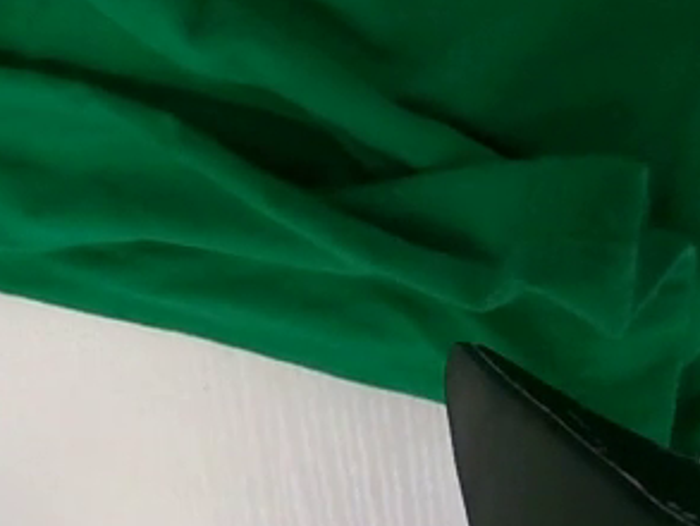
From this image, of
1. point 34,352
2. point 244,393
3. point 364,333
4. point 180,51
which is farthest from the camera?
point 34,352

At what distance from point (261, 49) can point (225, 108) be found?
0.143 ft

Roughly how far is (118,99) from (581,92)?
0.402 feet

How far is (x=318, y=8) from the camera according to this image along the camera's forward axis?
0.204 meters

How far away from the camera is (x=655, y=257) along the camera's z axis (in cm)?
18.8

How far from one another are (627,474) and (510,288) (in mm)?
88

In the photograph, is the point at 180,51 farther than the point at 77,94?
No

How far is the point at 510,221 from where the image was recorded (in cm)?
18.9

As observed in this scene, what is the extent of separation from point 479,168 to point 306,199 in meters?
0.045

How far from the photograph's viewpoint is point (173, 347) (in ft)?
0.991

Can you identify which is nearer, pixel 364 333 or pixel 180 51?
pixel 180 51

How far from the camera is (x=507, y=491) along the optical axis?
122 millimetres

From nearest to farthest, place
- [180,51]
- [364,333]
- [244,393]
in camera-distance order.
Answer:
1. [180,51]
2. [364,333]
3. [244,393]

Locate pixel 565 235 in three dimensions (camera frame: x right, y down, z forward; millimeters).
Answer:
(39, -5, 179)

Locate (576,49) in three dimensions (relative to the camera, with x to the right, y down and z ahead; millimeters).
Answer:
(45, -43, 195)

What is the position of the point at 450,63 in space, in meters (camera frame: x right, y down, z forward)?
(0.020, -0.042, 0.201)

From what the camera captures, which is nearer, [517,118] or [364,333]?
[517,118]

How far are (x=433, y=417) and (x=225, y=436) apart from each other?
7.9 cm

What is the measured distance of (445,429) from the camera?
0.271 m

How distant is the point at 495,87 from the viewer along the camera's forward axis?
20.0 centimetres

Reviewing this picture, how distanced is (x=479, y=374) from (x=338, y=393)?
0.148 metres

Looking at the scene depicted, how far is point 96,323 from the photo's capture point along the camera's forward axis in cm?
31.2

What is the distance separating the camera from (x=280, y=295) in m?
0.255
